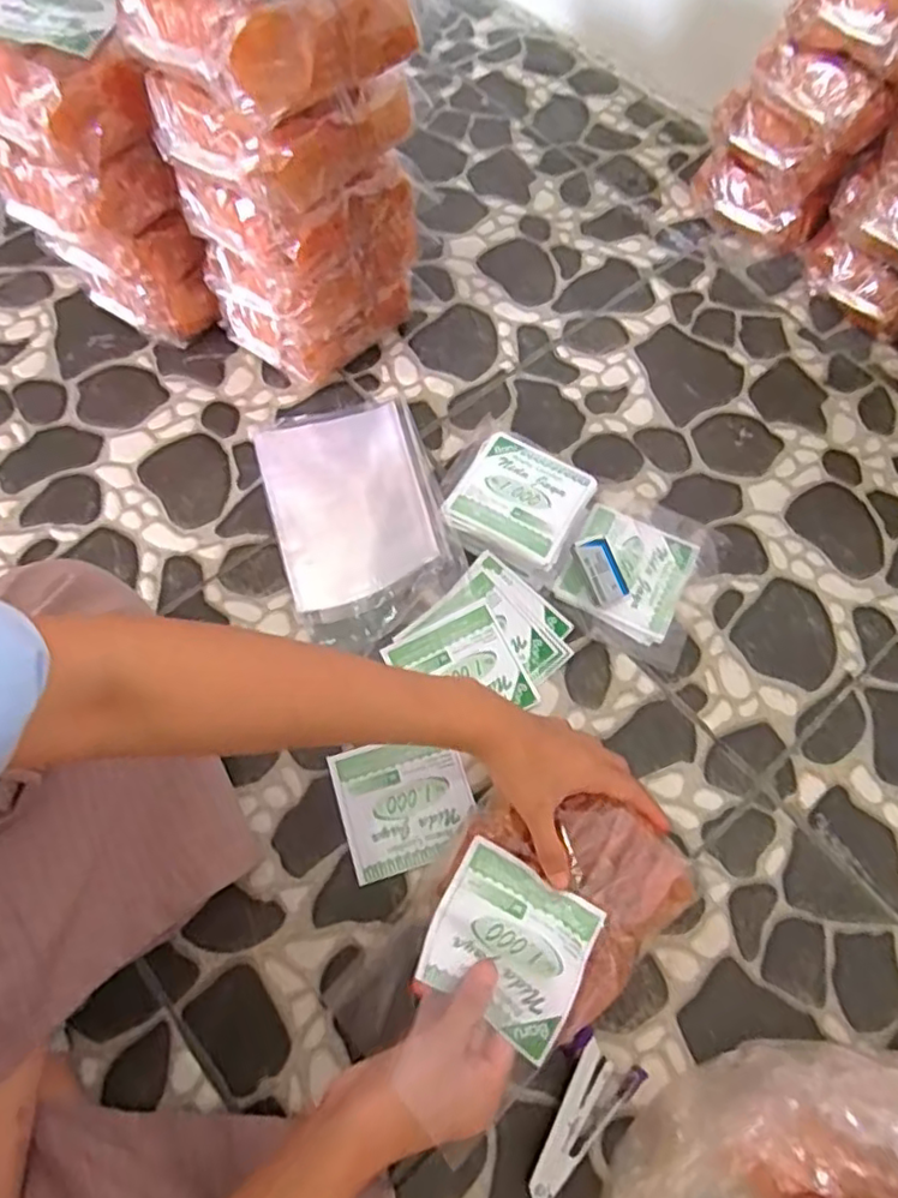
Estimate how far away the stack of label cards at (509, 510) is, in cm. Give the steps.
Edges: (463, 472), (570, 532)
Real size ≈ 10.4 cm
Size in the image = √((570 - 463)² + (532 - 472)²) = 123 px
Focal length ≈ 710 px
Depth = focal length · real size / size in the image = 710 · 10.4 / 123 = 60.0 cm
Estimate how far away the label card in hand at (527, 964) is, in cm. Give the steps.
Edges: (434, 909), (576, 998)
Real size ≈ 9.8 cm
Size in the image = √((576 - 434)² + (998 - 909)²) = 168 px
Depth = focal length · real size / size in the image = 710 · 9.8 / 168 = 41.4 cm
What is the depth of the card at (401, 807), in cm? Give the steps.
Edges: (372, 746), (405, 874)
Real size ≈ 9.6 cm
Size in the image = √((405 - 372)² + (874 - 746)²) = 132 px
Depth = focal length · real size / size in the image = 710 · 9.6 / 132 = 51.6 cm
